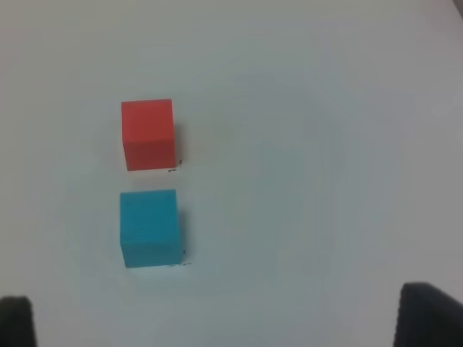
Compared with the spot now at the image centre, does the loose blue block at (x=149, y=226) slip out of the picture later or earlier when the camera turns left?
later

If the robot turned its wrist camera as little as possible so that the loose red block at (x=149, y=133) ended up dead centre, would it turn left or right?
left

